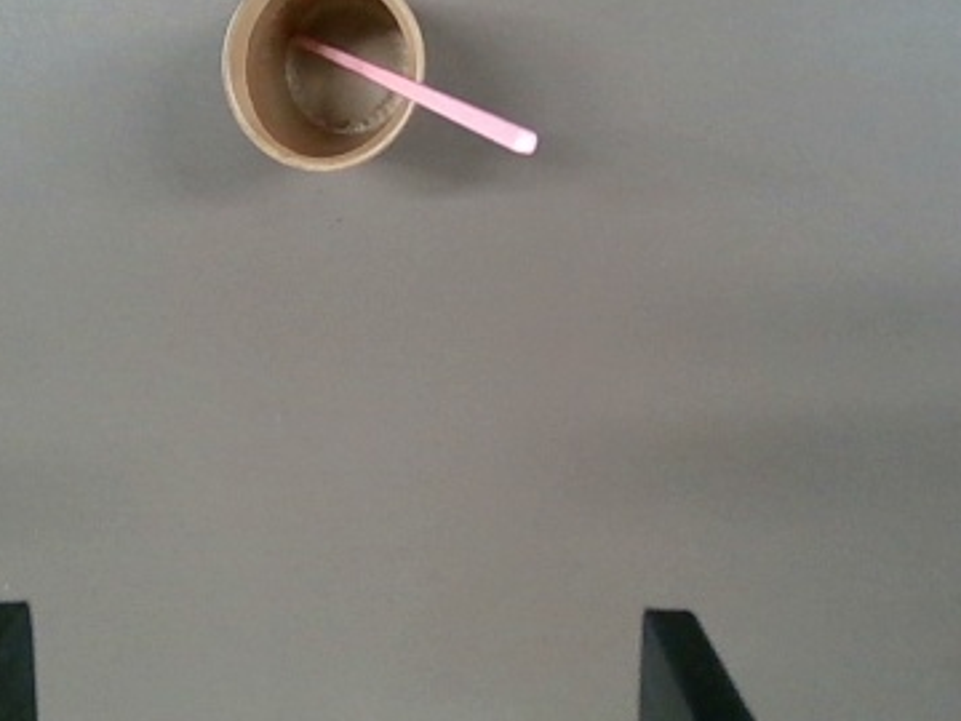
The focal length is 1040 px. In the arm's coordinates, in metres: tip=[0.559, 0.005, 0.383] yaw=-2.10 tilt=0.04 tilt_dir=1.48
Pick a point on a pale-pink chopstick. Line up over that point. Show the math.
Pale-pink chopstick: at (447, 105)
Going straight down, the gripper lands at: (415, 270)
Gap right in the picture ≈ 0.017 m
Gap up in the picture ≈ 0.084 m
Picture right, in the arm's axes = (cos(yaw), sin(yaw)) = (cos(-2.10), sin(-2.10)) = (-0.505, -0.863)
Picture up, in the arm's axes = (-sin(yaw), cos(yaw)) = (0.863, -0.505)
Move = gap right × picture right + gap up × picture up = 0.017 × (-0.505, -0.863) + 0.084 × (0.863, -0.505) = (0.064, -0.057) m
Target = tip + move = (0.559, 0.005) + (0.064, -0.057) = (0.623, -0.052) m
Distance to move = √(0.064² + (-0.057)²) = 0.086 m
Lined up to begin with (within 0.02 m)? 0.086 ≥ 0.02, so no
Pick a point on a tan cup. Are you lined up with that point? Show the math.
Tan cup: at (340, 116)
Going straight down, the gripper lands at: (415, 270)
Gap right in the picture ≈ -0.037 m
Gap up in the picture ≈ 0.081 m
Picture right, in the arm's axes = (cos(yaw), sin(yaw)) = (cos(-2.10), sin(-2.10)) = (-0.505, -0.863)
Picture up, in the arm's axes = (-sin(yaw), cos(yaw)) = (0.863, -0.505)
Move = gap right × picture right + gap up × picture up = -0.037 × (-0.505, -0.863) + 0.081 × (0.863, -0.505) = (0.089, -0.009) m
Target = tip + move = (0.559, 0.005) + (0.089, -0.009) = (0.648, -0.004) m
Distance to move = √(0.089² + (-0.009)²) = 0.089 m
Lined up (within 0.02 m)? 0.089 ≥ 0.02, so no
